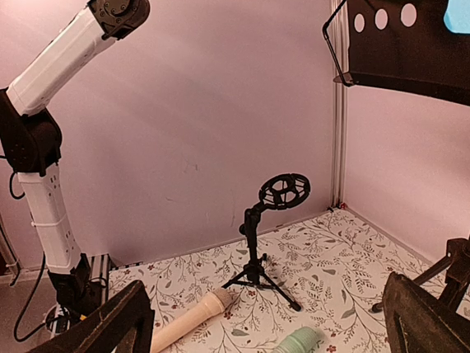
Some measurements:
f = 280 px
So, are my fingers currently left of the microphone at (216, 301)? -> No
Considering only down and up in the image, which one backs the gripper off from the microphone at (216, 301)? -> Up
